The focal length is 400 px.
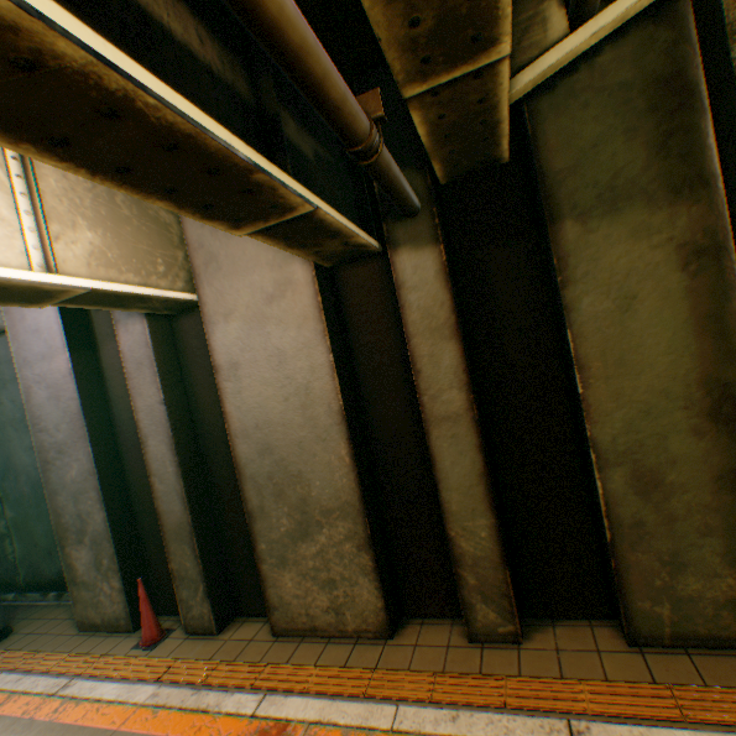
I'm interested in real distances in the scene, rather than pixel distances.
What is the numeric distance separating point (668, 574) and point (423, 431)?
249cm

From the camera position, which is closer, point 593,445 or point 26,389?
point 593,445

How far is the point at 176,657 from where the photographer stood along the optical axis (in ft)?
15.6

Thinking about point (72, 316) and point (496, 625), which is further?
point (72, 316)

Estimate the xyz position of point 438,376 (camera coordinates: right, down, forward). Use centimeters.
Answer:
(70, 9, 386)

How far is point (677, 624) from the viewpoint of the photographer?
10.9 feet

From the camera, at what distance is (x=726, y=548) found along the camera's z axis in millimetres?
3166

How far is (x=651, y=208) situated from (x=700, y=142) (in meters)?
0.58

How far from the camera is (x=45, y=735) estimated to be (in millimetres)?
3981

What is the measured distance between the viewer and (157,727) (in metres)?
3.75

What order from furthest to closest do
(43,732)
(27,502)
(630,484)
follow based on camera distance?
(27,502) → (43,732) → (630,484)

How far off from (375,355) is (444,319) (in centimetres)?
97

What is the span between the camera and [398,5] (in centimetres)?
190

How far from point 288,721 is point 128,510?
3.75 metres

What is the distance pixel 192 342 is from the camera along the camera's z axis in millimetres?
5264

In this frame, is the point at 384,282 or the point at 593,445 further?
the point at 384,282

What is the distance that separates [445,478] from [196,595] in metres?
3.70

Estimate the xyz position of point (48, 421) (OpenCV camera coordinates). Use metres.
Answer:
(-4.53, 0.77, 5.74)

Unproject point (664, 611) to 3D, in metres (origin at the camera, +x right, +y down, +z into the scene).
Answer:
(2.60, 2.14, 3.34)

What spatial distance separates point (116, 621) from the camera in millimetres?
5607

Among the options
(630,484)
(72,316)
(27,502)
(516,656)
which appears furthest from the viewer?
(27,502)

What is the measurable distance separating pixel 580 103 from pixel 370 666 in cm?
553

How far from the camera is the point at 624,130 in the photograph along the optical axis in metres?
3.22
